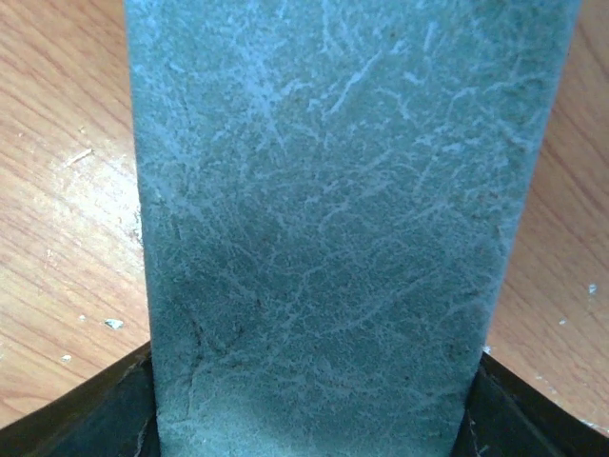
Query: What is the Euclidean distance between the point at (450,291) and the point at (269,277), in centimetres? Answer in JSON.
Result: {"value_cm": 3.3}
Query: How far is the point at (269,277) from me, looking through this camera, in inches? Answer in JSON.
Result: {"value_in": 2.6}
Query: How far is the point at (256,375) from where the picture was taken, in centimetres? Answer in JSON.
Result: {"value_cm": 7.4}
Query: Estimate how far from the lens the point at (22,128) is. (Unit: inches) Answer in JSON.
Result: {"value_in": 3.6}
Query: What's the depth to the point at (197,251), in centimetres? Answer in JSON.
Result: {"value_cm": 6.5}
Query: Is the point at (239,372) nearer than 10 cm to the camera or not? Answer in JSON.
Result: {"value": true}
